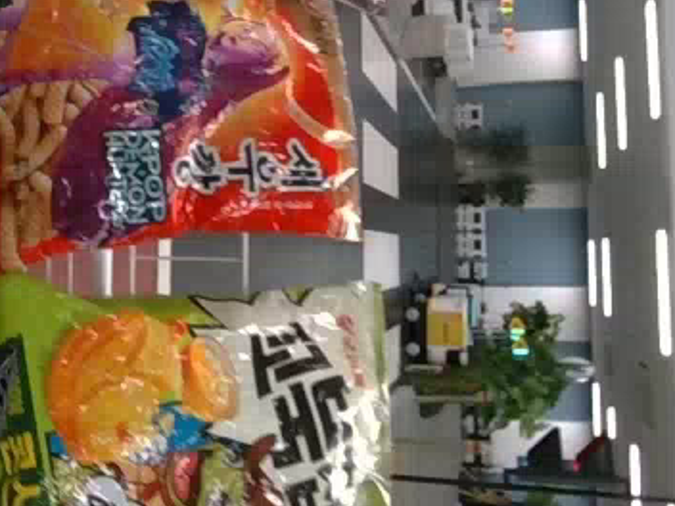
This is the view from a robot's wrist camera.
The scene depth at the point at [282, 303] is 45 centimeters.
The vector from the point at [353, 322] to the point at [93, 457] has a length of 17 centimeters.
Looking through the camera, the point at [265, 472] is about 41 centimeters away.
Of the point at [16, 290] and the point at [353, 322], the camera is closer to the point at [16, 290].
The distance from the camera to the point at [93, 457] is 37 centimeters.
Along the camera's viewing axis, the point at [317, 52] is 44 centimeters out.
